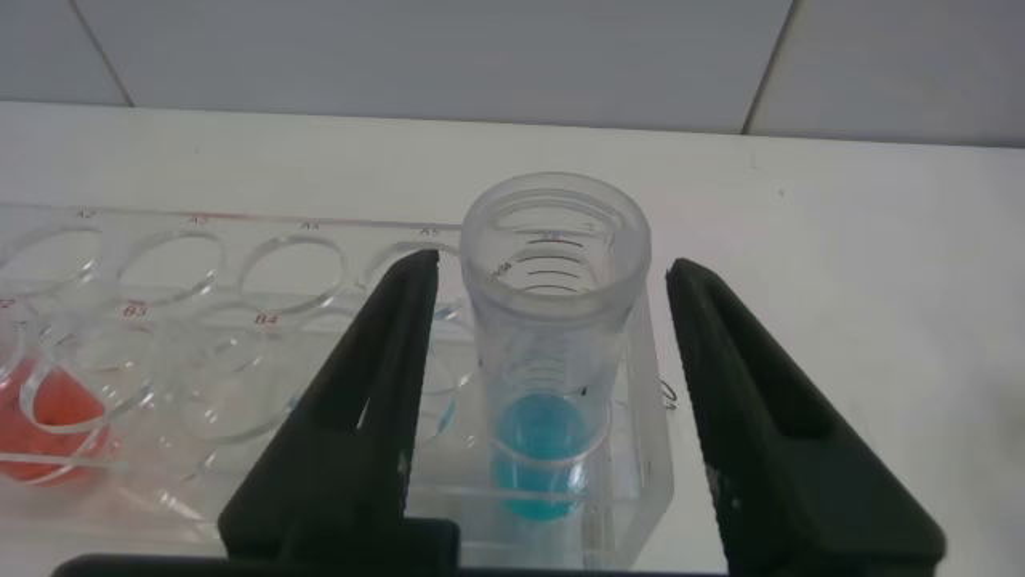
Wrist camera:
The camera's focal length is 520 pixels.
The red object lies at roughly 5.5 inches from the camera.
